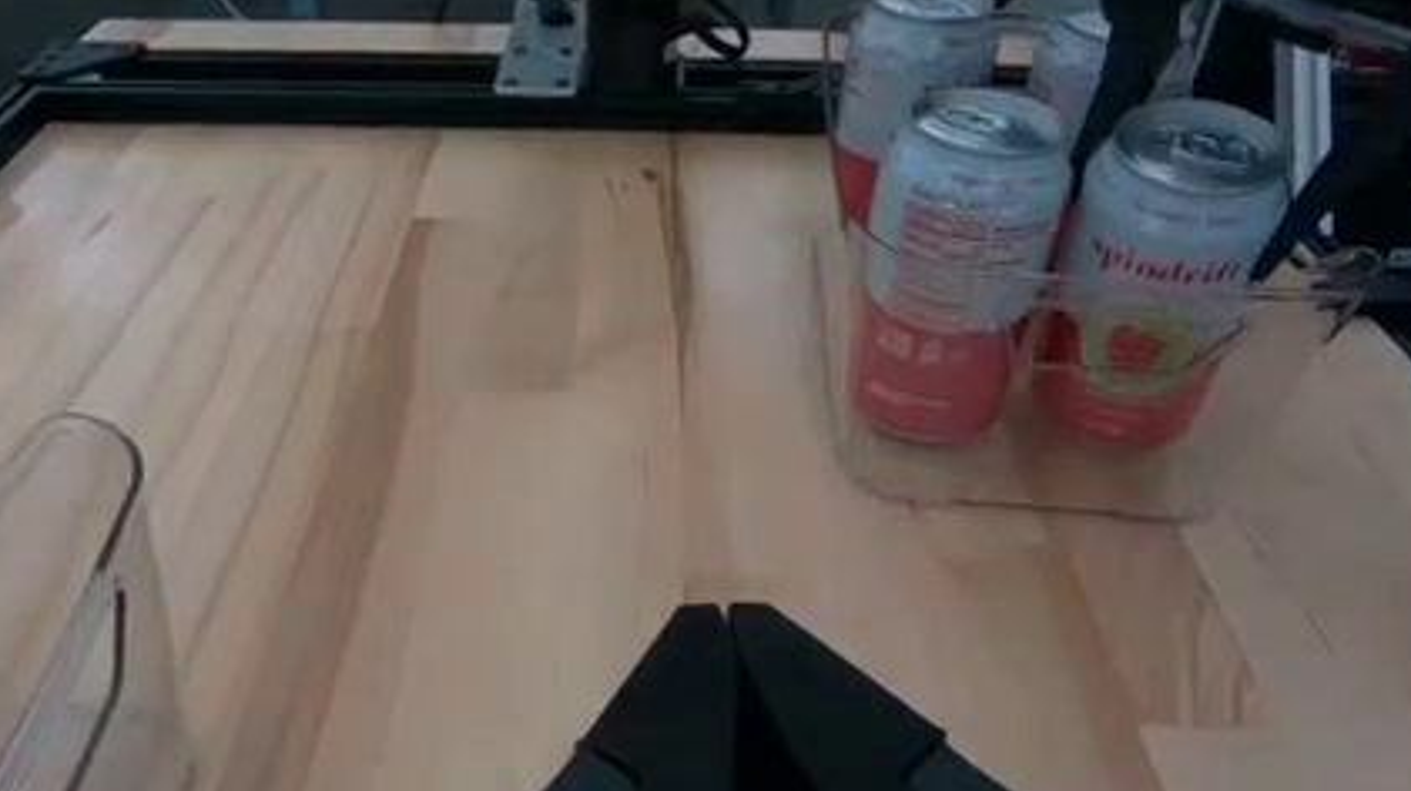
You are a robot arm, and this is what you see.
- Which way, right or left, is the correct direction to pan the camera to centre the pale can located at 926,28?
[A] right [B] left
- A
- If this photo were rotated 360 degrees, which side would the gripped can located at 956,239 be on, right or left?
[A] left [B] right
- B
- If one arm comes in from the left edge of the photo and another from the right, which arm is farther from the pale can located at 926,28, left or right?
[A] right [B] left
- B
